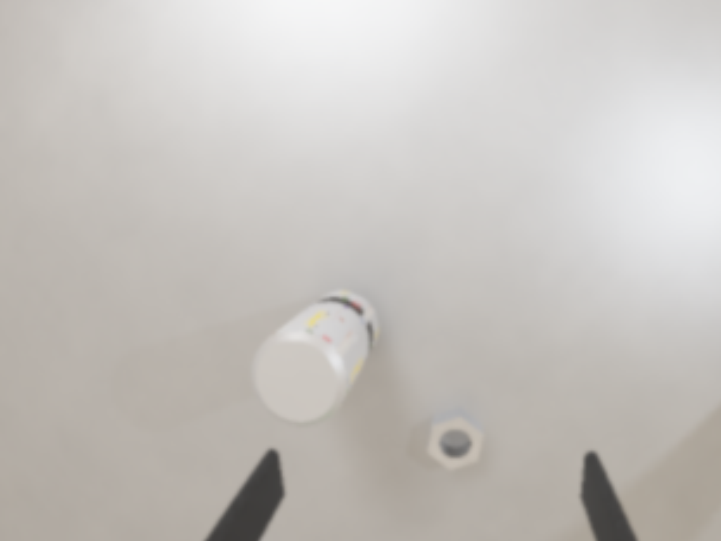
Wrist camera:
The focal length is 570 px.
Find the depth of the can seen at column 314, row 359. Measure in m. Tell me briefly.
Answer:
About 0.291 m from the camera.
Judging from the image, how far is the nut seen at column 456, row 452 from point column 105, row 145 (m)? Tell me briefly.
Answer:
That's roughly 0.377 m.
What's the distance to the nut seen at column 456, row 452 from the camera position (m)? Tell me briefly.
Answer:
Maybe 0.415 m.
